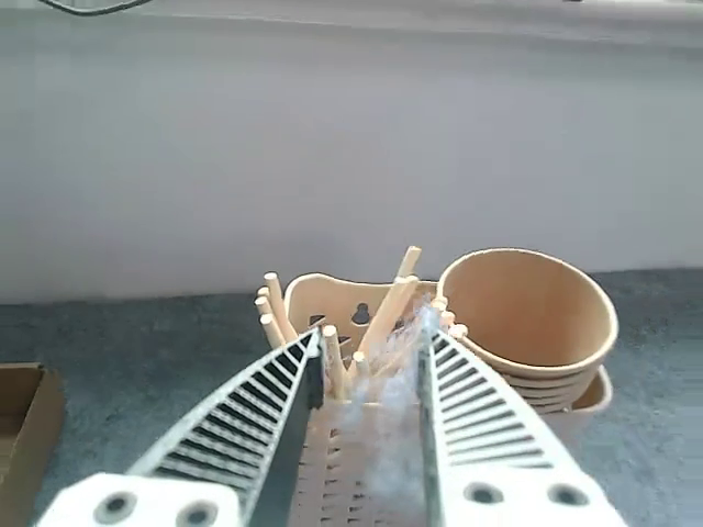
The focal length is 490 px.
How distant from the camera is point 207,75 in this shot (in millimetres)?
345

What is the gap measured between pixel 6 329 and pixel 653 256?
62.7 centimetres

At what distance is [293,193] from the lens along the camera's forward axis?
0.416 metres

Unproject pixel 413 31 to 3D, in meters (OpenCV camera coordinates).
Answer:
(0.042, -0.158, 0.339)

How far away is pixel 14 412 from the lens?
0.346 metres

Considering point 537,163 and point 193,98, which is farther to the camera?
point 537,163

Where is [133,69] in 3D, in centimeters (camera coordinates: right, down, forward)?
(-14.7, -13.1, 33.6)

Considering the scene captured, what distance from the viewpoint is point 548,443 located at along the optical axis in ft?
0.283

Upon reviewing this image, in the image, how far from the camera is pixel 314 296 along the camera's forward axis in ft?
0.868

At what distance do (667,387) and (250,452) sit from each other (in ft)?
1.447

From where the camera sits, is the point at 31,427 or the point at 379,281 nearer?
the point at 31,427

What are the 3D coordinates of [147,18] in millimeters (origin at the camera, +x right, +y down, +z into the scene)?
(-129, -156, 316)

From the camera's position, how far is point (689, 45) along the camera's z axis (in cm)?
36.9

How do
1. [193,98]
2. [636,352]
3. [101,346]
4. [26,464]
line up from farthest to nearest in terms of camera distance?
[636,352] → [101,346] → [193,98] → [26,464]

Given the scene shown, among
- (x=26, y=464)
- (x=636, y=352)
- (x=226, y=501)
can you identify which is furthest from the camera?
(x=636, y=352)

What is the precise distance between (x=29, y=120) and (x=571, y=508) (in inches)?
15.84

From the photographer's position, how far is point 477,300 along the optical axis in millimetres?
253

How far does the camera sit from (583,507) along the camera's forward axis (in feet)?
0.232

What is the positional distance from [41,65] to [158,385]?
240 millimetres

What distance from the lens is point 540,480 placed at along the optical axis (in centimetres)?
7.6

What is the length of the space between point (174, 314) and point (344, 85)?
24.8 cm

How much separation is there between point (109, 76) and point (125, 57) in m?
0.018
